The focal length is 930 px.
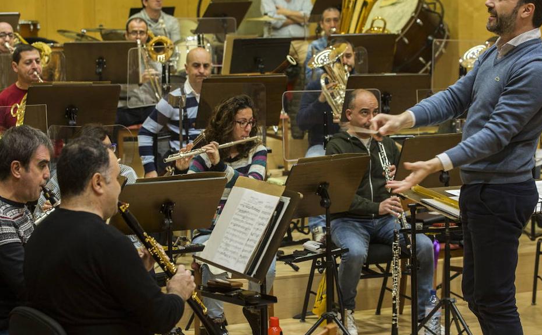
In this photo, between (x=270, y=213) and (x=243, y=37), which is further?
(x=243, y=37)

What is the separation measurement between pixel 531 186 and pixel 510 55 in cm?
44

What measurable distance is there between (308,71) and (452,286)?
2101 mm

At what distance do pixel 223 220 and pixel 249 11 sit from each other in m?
7.25

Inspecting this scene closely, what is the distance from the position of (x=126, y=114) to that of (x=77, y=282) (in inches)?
169

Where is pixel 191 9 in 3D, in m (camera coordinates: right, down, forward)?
(-0.94, -1.88, 11.00)

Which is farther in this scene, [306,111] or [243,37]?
[243,37]

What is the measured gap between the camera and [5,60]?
631 cm

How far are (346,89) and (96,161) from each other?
10.1ft

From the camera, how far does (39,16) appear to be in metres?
10.9

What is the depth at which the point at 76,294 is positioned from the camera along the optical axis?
2.55 m

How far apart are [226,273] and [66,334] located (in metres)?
2.03

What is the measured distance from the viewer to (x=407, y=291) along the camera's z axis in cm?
538

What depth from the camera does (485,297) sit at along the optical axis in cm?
304

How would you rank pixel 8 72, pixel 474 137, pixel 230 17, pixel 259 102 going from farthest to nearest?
pixel 230 17, pixel 8 72, pixel 259 102, pixel 474 137

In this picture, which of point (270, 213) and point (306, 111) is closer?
point (270, 213)

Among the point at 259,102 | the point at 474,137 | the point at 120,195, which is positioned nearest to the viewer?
the point at 474,137

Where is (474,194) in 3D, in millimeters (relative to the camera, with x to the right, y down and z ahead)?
(667, 90, 3021)

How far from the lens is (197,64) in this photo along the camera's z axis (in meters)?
5.81

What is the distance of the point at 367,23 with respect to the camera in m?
8.48

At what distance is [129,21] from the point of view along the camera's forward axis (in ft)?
25.2

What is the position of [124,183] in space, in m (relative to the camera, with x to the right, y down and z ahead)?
(-0.58, 0.07, 3.70)

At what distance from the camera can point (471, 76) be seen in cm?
319
